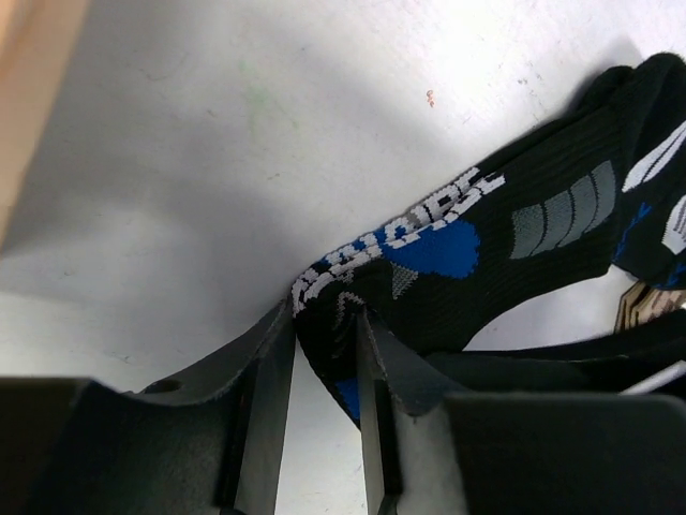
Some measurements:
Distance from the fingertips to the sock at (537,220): 0.10 metres.
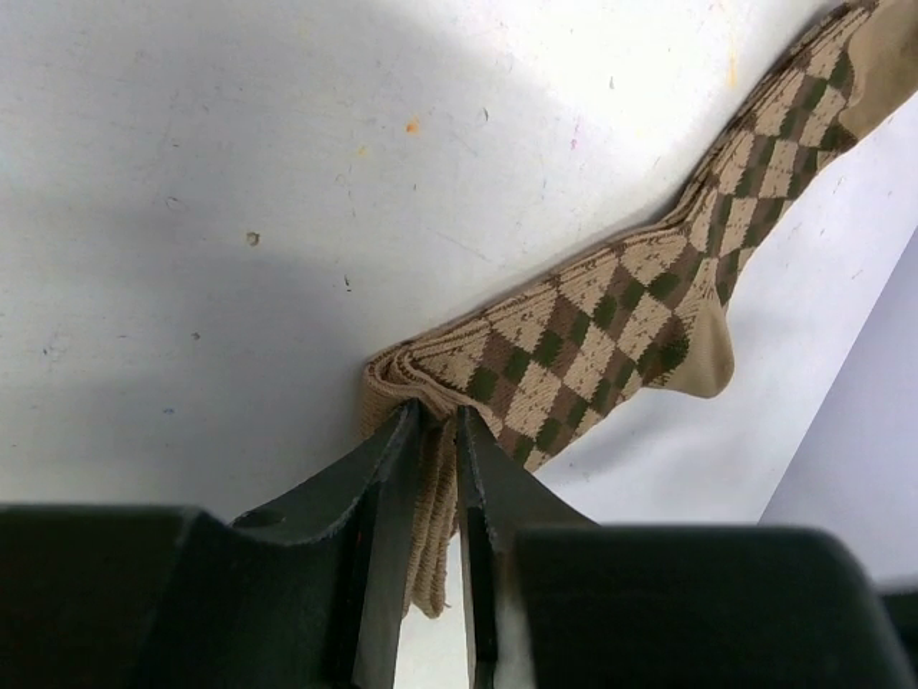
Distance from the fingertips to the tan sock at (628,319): 0.09 metres.
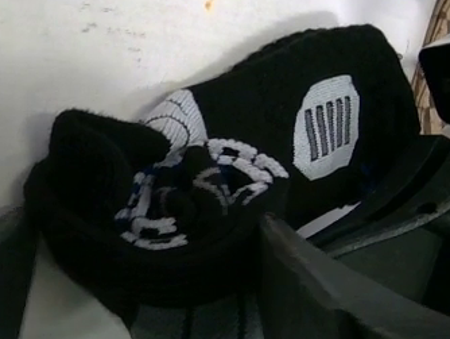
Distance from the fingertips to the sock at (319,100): 0.12 metres.
